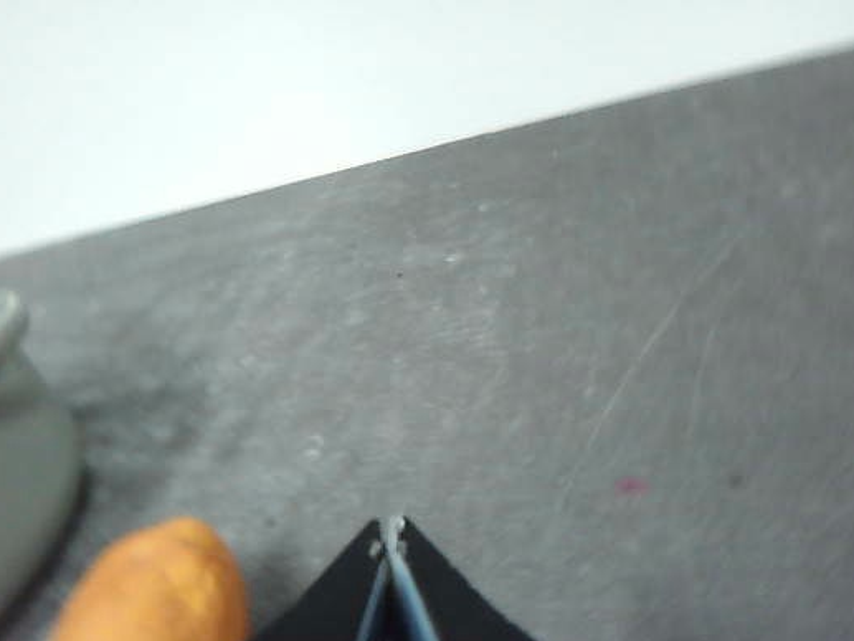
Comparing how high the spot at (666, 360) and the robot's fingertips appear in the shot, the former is higher.
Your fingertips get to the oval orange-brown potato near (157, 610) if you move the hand 7 cm left, 7 cm down and 7 cm forward.
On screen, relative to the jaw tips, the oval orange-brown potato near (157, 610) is lower.
